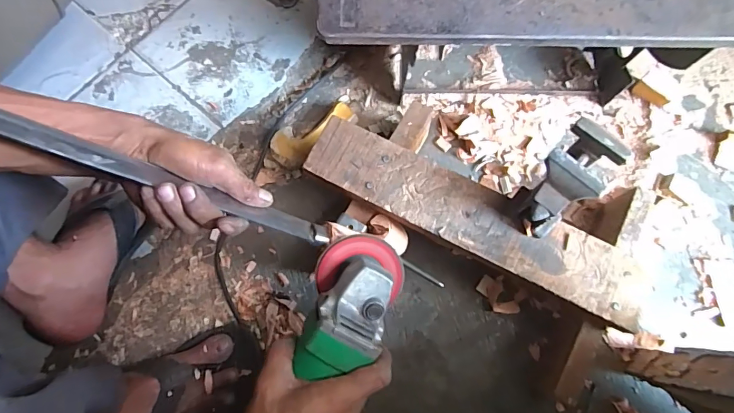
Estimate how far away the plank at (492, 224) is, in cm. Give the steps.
Edge pixels: (317, 142), (641, 299)
True span ≈ 42.3 cm
Span in the image = sqrt((641 - 317)^2 + (299 - 142)^2) = 360 px
Focal length ≈ 410 px
Distance from the camera = focal length * true span / span in the image = 410 * 42.3 / 360 = 48.2 cm
